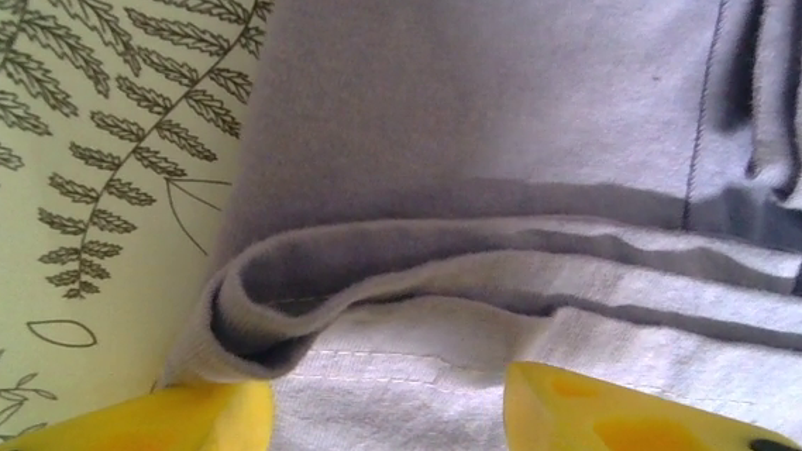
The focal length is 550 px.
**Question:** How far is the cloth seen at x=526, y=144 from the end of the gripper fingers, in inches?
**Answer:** 1.9 in.

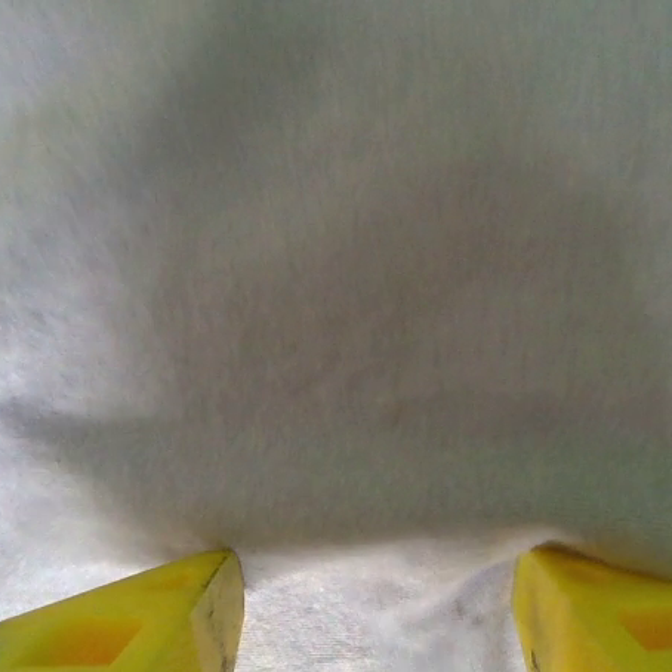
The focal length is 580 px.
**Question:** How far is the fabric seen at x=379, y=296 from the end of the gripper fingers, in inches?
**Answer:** 1.8 in.

